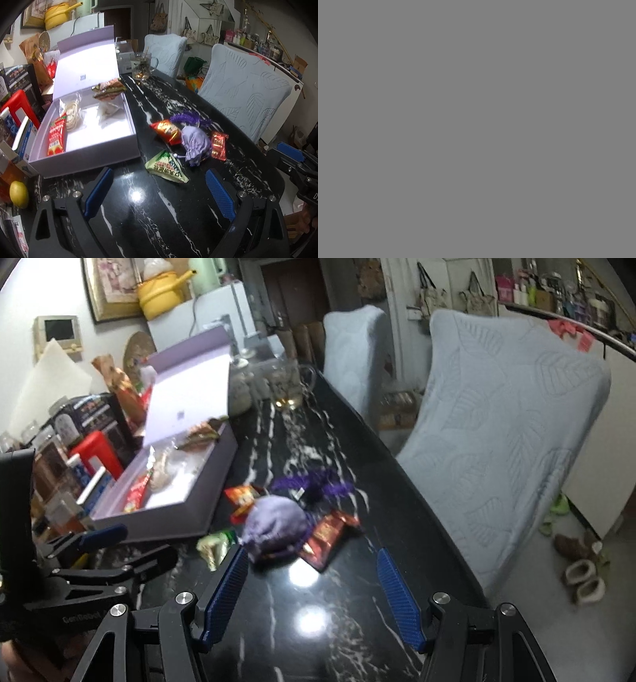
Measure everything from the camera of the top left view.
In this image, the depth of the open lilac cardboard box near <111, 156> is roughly 19.0 centimeters.
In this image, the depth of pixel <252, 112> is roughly 40.7 centimeters.
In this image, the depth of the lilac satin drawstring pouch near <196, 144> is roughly 19.5 centimeters.
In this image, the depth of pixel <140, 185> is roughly 17.9 centimeters.
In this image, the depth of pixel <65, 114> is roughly 24.2 centimeters.
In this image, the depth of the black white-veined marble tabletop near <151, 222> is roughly 14.0 centimeters.
